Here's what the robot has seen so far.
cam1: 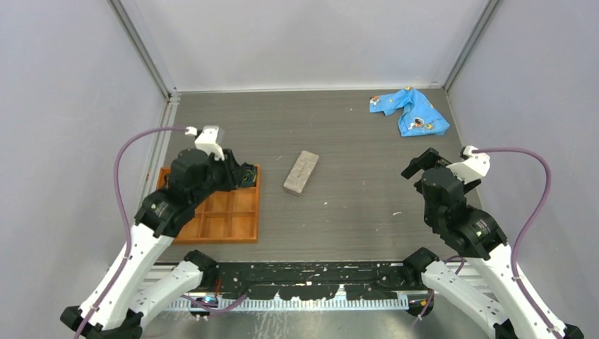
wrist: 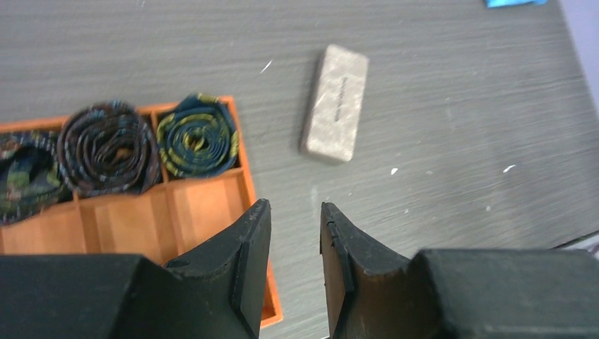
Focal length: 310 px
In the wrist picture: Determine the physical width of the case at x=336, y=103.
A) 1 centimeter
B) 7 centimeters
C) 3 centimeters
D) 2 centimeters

B) 7 centimeters

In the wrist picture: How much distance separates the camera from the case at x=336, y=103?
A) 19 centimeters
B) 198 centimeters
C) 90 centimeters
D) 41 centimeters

D) 41 centimeters

